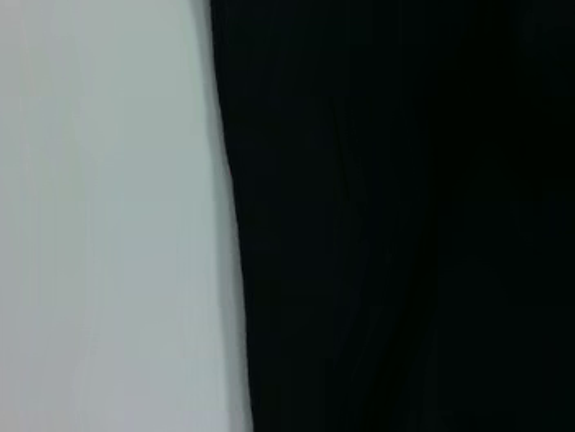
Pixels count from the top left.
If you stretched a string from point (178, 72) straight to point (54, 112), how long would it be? roughly 0.033 m
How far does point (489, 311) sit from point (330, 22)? roughly 0.086 m
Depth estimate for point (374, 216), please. roughly 0.244 m
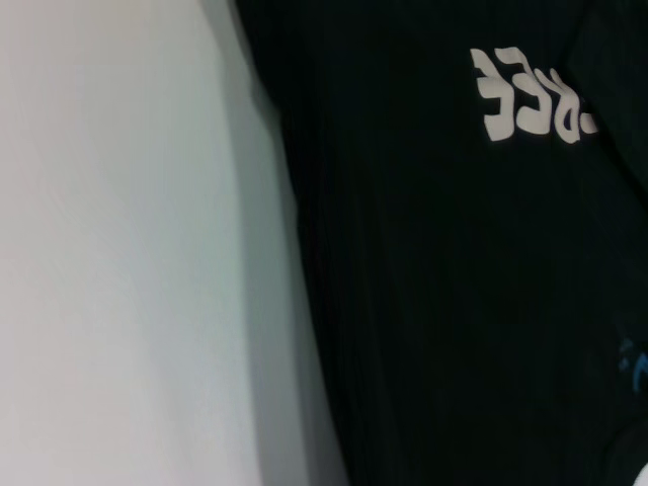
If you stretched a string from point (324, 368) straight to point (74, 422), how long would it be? roughly 0.083 m
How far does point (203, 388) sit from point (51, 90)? roughly 0.097 m
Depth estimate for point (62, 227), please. roughly 0.171 m
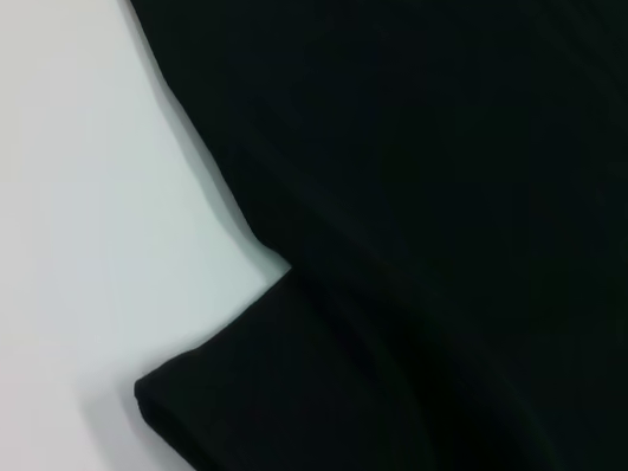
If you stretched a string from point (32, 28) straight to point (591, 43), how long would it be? roughly 0.284 m
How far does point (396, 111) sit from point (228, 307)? roughly 0.130 m
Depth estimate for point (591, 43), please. roughly 0.397 m
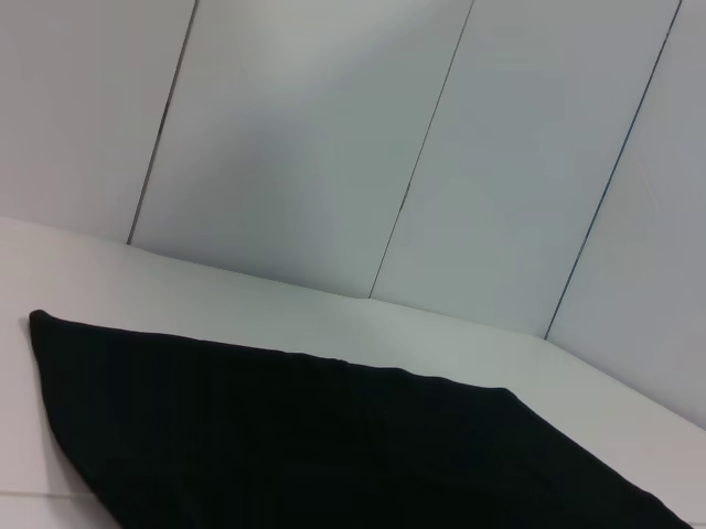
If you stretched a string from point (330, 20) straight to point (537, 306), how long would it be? roughly 0.625 m
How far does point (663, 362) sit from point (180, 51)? roughly 0.831 m
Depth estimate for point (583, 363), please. roughly 1.145 m
